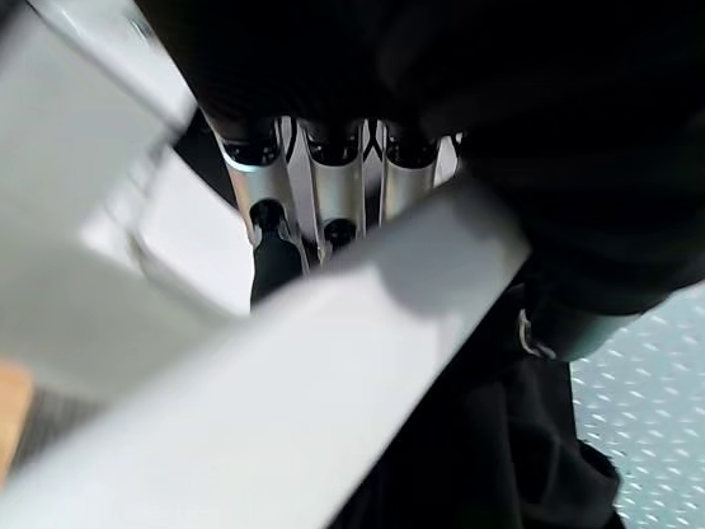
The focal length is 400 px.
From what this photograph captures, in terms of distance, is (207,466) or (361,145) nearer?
(207,466)

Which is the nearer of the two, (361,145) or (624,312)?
(624,312)

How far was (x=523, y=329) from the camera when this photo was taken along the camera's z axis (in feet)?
0.333

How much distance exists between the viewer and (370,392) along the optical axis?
0.264ft

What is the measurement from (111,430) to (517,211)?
87mm

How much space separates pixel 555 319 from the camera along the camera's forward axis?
94 millimetres

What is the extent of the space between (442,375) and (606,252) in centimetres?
5.7

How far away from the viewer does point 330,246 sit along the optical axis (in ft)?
0.434

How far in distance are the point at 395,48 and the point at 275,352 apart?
0.057 metres

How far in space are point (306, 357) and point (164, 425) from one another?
26 millimetres

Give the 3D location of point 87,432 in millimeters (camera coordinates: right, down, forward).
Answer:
(-44, 28, 67)

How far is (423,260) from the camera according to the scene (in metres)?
0.077

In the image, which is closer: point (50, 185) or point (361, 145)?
point (361, 145)

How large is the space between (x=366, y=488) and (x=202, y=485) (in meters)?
0.041

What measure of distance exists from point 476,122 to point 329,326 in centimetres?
4.7

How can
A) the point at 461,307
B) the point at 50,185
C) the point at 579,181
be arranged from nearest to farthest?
the point at 579,181
the point at 461,307
the point at 50,185

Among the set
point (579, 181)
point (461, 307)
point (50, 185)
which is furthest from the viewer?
point (50, 185)

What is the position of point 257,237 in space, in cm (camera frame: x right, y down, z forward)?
(-3.0, -0.8, 12.7)

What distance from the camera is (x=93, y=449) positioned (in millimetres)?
63

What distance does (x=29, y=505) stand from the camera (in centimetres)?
5.6

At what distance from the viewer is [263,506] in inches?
2.71

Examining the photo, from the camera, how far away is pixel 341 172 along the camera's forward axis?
121mm

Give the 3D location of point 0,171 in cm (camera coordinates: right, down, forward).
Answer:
(-39.1, -10.2, 47.7)
